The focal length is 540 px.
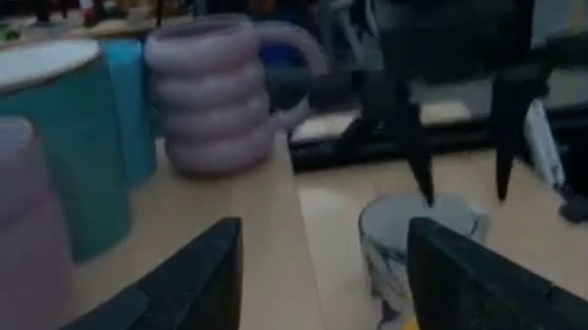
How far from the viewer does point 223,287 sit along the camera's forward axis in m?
0.083

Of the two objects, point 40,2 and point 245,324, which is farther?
point 40,2

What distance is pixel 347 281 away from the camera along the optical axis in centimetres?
51.2

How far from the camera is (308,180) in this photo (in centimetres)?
70.0

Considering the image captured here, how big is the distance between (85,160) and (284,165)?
0.157 meters

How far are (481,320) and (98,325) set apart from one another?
0.170ft

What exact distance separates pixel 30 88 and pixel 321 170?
49.3 cm

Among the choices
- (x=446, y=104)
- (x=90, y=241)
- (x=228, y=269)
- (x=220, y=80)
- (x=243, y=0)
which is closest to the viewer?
(x=228, y=269)

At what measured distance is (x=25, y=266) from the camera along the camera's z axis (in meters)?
0.227

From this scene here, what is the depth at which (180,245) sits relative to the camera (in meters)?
0.328

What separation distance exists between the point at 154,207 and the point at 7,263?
0.516 ft

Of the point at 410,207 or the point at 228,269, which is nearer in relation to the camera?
the point at 228,269

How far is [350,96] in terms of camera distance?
14.29 inches

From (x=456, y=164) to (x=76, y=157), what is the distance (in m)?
0.526

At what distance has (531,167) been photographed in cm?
67.0

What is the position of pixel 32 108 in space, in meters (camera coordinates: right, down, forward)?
(-0.132, -0.029, 0.266)

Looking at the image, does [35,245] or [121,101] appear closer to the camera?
[35,245]

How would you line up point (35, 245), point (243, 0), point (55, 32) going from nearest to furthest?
point (35, 245), point (243, 0), point (55, 32)

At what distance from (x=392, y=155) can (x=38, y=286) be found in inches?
21.48

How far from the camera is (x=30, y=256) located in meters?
0.229

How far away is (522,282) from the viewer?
0.077 metres

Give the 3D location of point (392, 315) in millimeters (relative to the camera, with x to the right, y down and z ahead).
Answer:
(73, 113, 402)

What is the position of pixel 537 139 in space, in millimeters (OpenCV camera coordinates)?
(296, -31, 653)
